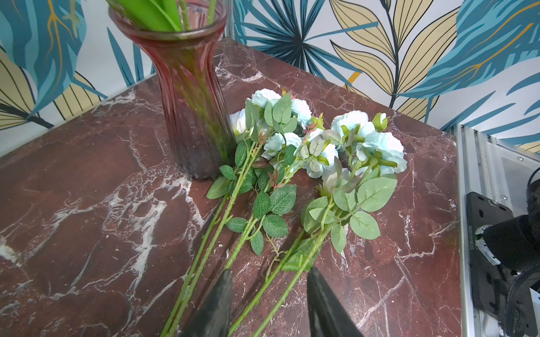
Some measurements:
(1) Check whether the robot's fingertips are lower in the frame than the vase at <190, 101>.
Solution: yes
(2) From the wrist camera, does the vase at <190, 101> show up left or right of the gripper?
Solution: left
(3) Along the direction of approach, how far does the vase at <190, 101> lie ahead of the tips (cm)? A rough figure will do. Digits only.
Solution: 18
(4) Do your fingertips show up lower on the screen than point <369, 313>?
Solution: no
